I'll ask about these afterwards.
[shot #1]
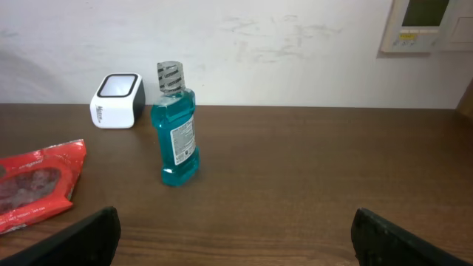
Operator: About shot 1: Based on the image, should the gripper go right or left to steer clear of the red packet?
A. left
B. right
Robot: B.
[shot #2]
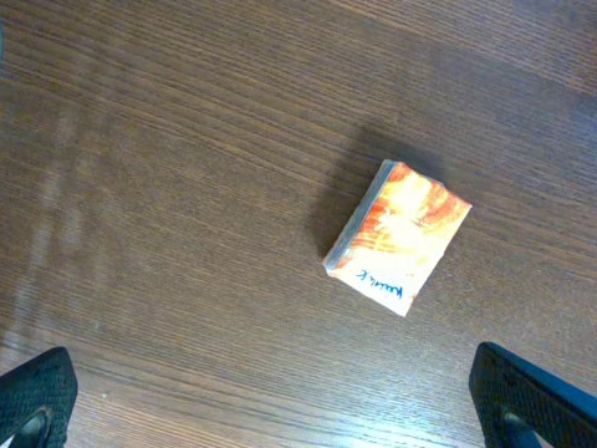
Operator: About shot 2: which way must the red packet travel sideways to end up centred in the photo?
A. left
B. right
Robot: A.
